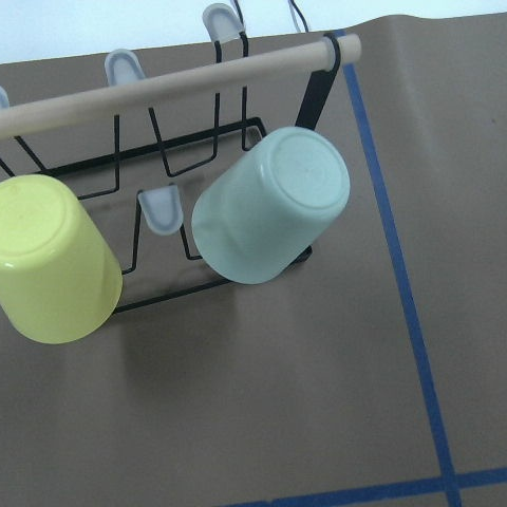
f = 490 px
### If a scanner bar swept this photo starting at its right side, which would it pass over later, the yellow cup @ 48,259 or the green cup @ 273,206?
the yellow cup

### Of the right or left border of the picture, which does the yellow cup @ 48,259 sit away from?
right

